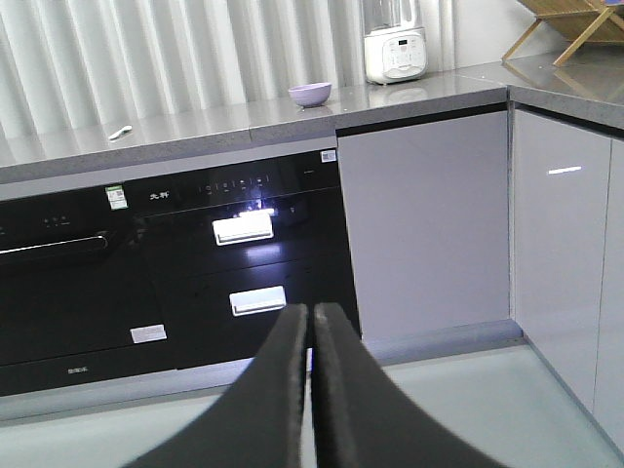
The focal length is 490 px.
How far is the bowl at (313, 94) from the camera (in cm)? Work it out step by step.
Actual span ≈ 11.9 cm
Endpoints: (292, 98), (331, 92)
Apparent span = √((331 − 292)² + (98 − 92)²) = 39 px
Depth = focal length × actual span / apparent span = 490 × 11.9 / 39 = 149.5 cm
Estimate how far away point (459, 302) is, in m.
1.525
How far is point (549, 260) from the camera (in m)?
1.225
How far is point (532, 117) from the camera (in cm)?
118.2
